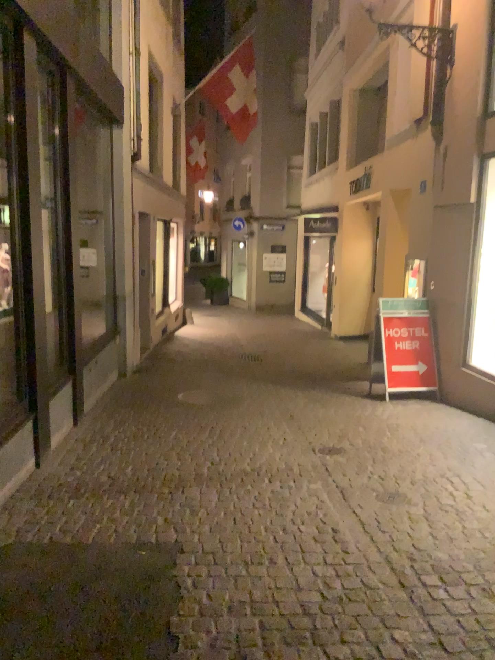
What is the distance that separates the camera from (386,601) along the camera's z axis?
98.8 inches

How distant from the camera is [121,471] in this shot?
3.92m

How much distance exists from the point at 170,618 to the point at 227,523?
36.1 inches

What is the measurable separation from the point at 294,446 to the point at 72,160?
10.3ft

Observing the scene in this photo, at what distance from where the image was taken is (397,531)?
3.19 metres

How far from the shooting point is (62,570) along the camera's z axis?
2654 mm

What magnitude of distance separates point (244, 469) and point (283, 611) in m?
1.71

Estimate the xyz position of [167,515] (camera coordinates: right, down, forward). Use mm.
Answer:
(-468, 1144, 3270)

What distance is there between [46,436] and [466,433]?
11.7 ft

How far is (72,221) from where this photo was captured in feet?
15.9

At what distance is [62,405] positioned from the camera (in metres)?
4.72

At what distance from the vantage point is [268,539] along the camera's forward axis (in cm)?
304

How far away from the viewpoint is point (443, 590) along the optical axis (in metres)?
2.60

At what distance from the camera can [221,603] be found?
2430 millimetres

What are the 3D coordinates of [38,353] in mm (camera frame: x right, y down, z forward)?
(-1521, 223, 4035)

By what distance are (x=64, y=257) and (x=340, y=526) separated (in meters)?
3.14

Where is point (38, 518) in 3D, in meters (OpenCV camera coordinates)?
(-1.20, 1.12, 3.17)
